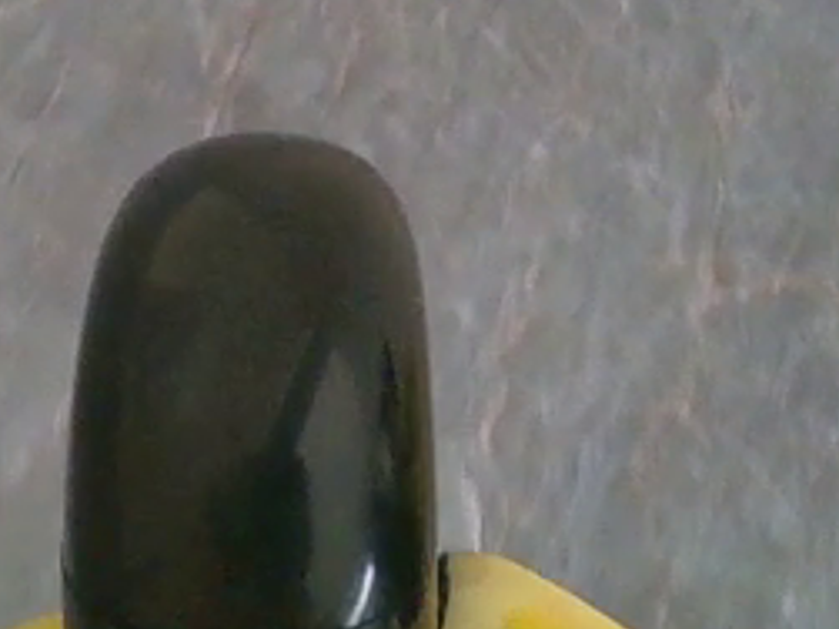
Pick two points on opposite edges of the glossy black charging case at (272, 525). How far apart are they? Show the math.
Physical size ≈ 2.0 cm
Endpoints: (66, 537), (433, 516)
Apparent size = √((433 - 66)² + (537 - 516)²) = 368 px
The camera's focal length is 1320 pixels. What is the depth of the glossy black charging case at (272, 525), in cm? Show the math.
Distance = focal length × physical size / apparent size = 1320 × 2.0 / 368 = 7.2 cm
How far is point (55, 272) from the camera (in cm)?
24.0
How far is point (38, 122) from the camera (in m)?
0.249
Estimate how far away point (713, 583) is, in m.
0.305
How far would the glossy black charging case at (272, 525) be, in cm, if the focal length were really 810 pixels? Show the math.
Distance = focal length × physical size / apparent size = 810 × 2.0 / 368 = 4.4 cm
